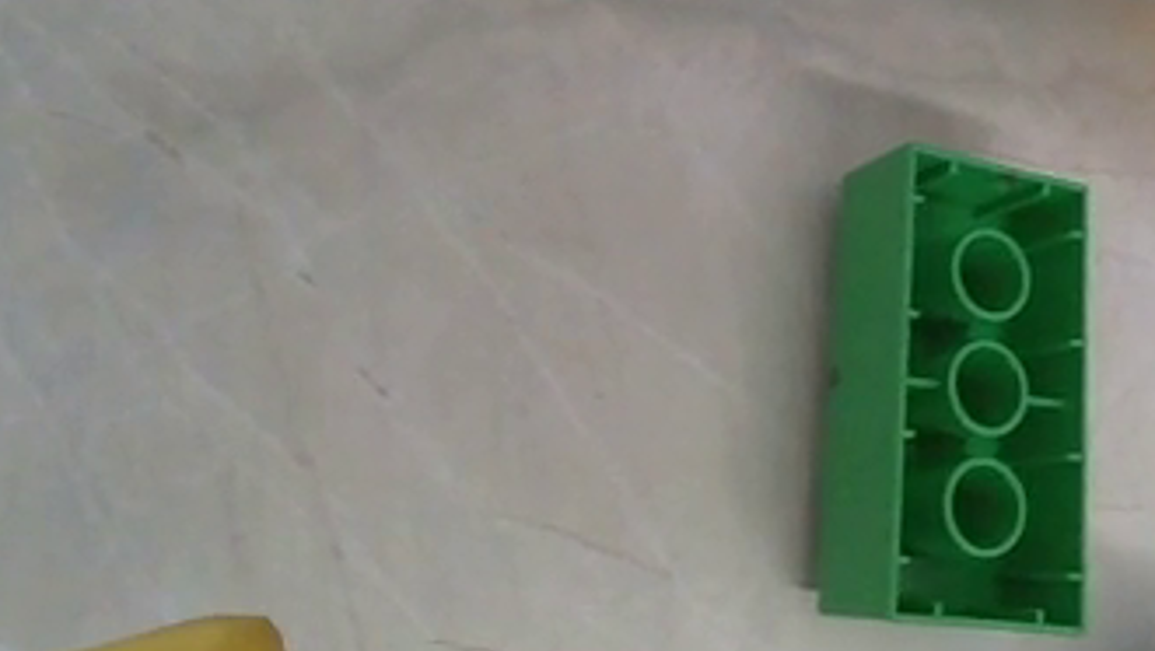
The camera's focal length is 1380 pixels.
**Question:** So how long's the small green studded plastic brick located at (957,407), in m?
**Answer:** 0.064

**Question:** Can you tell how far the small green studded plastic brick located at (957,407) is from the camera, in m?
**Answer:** 0.186

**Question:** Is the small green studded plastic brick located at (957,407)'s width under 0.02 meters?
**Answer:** Nope.

